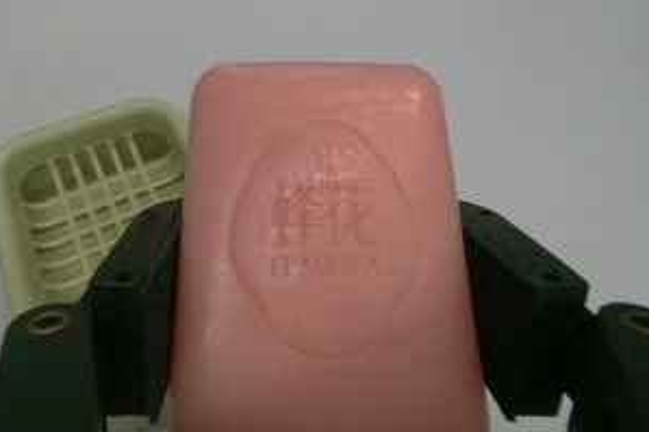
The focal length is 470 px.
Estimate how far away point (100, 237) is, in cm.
18.9
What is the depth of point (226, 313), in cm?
7.0
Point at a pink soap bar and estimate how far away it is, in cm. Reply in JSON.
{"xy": [328, 376], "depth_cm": 6.7}
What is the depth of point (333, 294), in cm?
7.0
